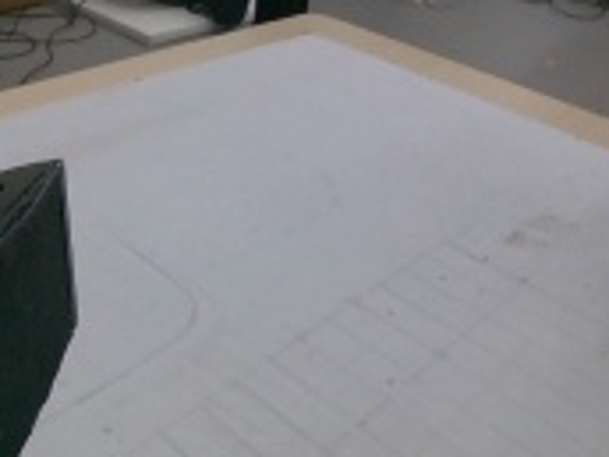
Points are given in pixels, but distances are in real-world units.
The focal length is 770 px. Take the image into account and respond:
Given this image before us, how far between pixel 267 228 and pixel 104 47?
6.654 feet

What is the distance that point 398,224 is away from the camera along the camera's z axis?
0.43 m

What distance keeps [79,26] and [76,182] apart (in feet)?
7.05

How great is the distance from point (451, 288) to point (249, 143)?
16.9cm

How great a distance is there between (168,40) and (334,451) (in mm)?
2210

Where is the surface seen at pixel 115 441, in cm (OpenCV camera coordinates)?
(-6.9, 7.7, 28.3)

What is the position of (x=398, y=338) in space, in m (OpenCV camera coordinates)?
(0.041, 0.048, 0.350)

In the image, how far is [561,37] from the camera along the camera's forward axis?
9.467 feet

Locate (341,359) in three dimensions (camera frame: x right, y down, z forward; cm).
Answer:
(1.5, 5.5, 33.3)

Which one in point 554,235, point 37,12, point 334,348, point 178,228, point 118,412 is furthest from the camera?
point 37,12

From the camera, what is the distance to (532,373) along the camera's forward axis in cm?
34.1

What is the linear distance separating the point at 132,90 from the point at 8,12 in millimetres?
2157

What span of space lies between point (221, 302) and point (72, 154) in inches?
6.21

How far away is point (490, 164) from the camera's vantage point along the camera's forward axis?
0.51 m

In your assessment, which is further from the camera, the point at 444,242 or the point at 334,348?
the point at 444,242

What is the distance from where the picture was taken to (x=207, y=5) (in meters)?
2.48

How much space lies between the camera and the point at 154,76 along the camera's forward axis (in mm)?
558

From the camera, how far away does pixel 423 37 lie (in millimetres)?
2718

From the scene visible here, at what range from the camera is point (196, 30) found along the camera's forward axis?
2.43m

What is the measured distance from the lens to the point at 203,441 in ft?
0.95

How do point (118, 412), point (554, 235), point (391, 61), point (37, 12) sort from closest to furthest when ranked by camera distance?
point (118, 412) < point (554, 235) < point (391, 61) < point (37, 12)

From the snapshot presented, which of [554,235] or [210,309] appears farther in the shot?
[554,235]

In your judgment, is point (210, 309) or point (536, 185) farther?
point (536, 185)
